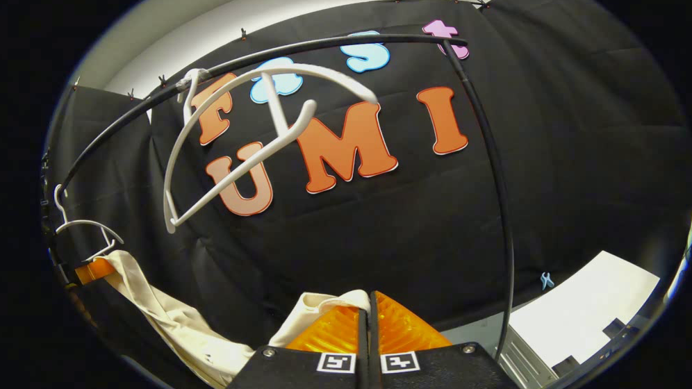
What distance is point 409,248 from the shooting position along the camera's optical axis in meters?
0.852

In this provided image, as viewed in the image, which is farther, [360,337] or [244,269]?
[244,269]

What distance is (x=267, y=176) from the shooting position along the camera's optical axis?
2.855ft

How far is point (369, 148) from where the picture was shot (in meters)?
0.818

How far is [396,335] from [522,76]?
1283mm

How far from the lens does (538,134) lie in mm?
721

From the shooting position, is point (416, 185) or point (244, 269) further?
point (244, 269)

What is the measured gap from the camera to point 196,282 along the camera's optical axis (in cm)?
92.1

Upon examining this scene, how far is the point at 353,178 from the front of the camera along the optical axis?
837 mm

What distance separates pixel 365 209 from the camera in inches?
33.28

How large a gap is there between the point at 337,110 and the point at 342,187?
345mm

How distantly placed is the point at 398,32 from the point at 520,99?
0.686m

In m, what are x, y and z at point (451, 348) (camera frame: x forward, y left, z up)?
(0.061, -0.041, -0.071)

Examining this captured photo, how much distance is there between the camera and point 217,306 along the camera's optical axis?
969mm

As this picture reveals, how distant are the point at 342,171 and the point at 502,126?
29.13 inches

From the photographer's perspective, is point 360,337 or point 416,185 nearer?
point 360,337

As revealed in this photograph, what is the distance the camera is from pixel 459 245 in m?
0.828

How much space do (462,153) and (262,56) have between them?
800mm

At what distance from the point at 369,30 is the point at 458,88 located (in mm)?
521

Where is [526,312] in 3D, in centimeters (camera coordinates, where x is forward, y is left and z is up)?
(41.0, -54.3, -42.3)

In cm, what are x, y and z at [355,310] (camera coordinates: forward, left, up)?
(11.6, -0.4, -7.9)
